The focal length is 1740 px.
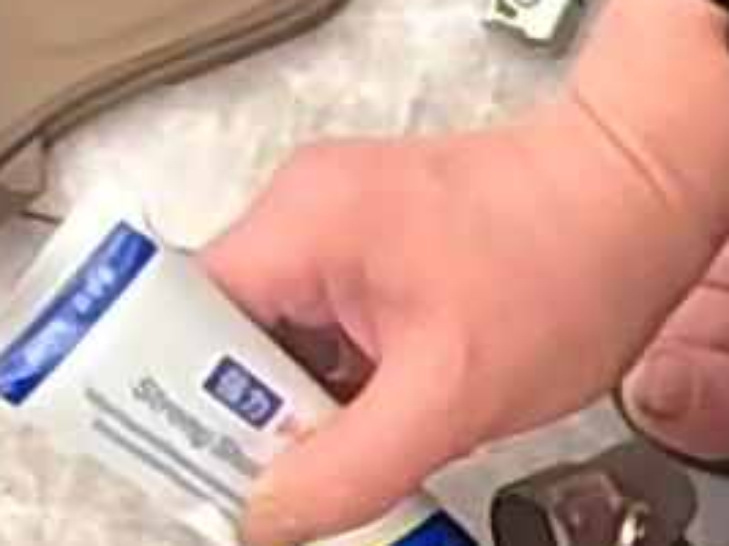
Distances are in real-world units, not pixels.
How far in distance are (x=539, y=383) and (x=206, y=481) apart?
0.067 m

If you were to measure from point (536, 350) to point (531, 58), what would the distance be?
18.1 cm

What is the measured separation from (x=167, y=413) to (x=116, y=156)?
0.172m

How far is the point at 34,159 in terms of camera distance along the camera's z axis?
1.533ft

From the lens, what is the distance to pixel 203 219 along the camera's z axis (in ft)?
1.580

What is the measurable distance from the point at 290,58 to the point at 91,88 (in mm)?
57

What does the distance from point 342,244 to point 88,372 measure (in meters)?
0.052

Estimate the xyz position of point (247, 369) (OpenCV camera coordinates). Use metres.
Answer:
(-0.022, 0.018, 0.329)

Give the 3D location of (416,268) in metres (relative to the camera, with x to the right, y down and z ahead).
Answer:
(0.010, -0.001, 0.324)

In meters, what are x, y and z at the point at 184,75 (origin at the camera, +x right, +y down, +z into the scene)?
(-0.050, -0.055, 0.483)

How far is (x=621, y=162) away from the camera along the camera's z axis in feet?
1.079

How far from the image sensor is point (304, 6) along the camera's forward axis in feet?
1.577

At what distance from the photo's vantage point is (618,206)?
0.328 metres

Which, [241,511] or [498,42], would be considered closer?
[241,511]

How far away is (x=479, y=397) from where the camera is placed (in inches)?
12.67

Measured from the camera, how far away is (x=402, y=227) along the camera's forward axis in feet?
1.067

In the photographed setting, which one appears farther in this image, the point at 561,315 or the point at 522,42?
the point at 522,42

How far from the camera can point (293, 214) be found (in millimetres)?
329

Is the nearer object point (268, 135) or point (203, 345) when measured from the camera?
point (203, 345)

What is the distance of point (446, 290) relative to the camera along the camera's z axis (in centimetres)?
32.2

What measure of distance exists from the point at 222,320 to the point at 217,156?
0.165m
